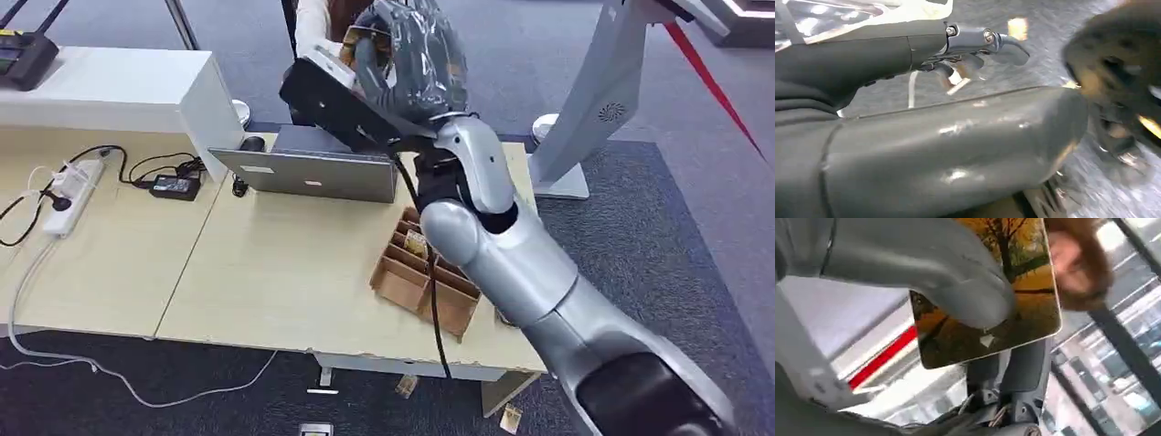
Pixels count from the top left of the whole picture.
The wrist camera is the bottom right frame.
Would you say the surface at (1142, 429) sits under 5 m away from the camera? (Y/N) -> Y
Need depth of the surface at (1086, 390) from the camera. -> 2.88 m
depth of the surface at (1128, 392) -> 2.77 m
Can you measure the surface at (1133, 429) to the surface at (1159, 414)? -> 0.23 m
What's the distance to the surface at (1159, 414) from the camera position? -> 2.69 m
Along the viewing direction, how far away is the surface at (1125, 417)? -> 2.77 m
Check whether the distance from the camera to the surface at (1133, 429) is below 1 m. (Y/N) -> N
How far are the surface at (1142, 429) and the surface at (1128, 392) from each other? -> 0.31 m
